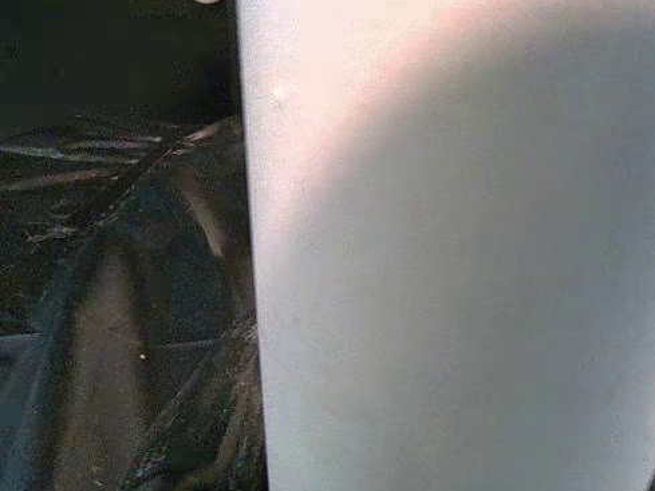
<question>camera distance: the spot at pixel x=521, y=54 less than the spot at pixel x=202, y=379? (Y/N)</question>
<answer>Y</answer>
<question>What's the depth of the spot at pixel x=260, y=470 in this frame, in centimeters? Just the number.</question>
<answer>6.1</answer>
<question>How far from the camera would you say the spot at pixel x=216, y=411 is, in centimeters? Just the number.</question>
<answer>6.3</answer>
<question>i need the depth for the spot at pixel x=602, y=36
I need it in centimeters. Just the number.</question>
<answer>4.5</answer>
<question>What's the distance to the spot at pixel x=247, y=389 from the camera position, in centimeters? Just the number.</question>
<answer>6.5</answer>
